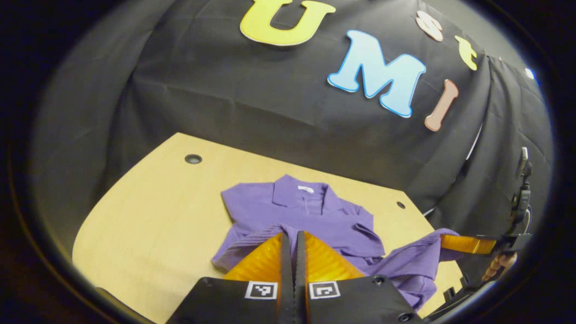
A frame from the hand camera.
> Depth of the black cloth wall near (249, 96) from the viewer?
roughly 22.5 inches
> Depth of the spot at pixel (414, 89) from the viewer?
roughly 19.9 inches
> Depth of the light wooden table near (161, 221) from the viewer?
roughly 10.3 inches
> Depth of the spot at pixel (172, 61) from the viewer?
roughly 19.3 inches
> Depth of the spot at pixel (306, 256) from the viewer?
roughly 4.0 inches
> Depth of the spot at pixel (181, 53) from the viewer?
roughly 18.8 inches
